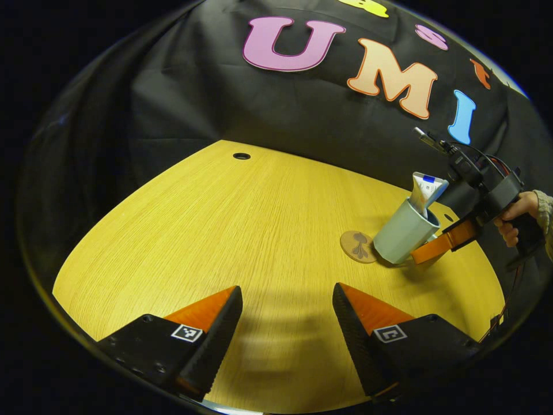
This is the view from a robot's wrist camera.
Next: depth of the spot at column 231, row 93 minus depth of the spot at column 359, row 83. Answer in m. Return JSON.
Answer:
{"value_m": 0.073}
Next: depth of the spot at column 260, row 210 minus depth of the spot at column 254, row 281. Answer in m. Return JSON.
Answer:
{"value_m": 0.130}
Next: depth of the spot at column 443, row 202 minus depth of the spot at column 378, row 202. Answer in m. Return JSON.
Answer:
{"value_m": 0.137}
